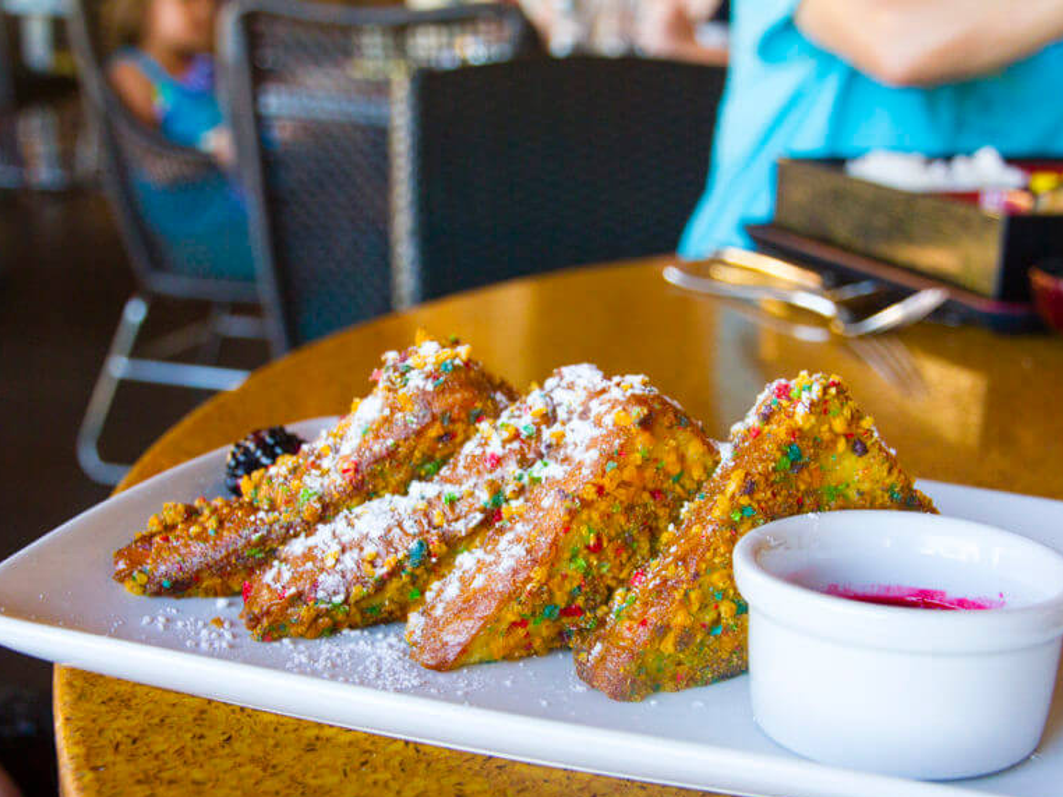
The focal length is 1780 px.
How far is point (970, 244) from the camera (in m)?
0.832
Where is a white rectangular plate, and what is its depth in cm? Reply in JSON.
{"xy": [694, 729], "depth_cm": 48.0}
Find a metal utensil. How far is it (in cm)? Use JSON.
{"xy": [811, 298], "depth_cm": 88.2}
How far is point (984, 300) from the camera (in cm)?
82.4
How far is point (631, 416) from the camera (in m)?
0.512
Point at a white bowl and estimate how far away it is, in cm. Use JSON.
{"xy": [903, 651], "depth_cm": 44.5}
